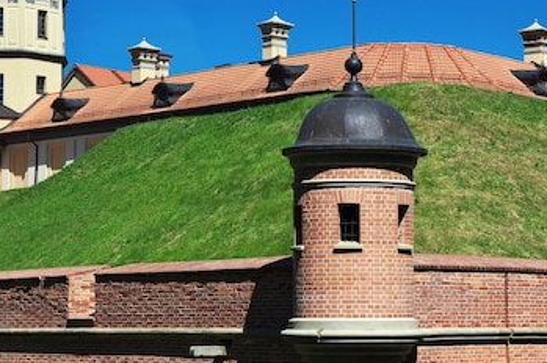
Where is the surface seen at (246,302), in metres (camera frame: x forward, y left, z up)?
(21.19, 0.35, -1.58)

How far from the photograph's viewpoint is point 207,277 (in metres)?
21.9

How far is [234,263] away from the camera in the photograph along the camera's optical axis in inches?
856

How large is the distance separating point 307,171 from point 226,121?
16.2 metres

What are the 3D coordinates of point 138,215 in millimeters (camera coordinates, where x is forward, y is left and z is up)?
(30813, 2543, -637)

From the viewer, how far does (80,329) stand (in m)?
23.7

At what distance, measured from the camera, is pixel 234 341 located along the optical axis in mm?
21239

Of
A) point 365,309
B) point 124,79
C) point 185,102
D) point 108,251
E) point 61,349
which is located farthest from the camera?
point 124,79

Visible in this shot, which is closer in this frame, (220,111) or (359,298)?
(359,298)

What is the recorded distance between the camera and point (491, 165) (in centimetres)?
2805

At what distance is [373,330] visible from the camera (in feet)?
62.8

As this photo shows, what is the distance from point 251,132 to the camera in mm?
33476

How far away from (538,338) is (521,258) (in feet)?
7.34

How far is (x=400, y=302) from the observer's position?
768 inches

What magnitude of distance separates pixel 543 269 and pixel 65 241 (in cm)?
1229

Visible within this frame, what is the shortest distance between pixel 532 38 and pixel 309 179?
31.0 m

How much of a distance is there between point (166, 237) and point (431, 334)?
31.0 ft

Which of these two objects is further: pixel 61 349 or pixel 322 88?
pixel 322 88

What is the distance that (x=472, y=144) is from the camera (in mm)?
28882

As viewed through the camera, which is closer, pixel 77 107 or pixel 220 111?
pixel 220 111

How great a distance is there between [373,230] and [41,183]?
18.9m

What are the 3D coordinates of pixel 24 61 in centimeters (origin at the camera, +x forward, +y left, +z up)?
(6156, 935, 451)

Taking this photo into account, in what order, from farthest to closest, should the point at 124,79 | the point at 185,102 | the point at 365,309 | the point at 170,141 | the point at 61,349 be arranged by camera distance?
the point at 124,79 > the point at 185,102 > the point at 170,141 > the point at 61,349 > the point at 365,309
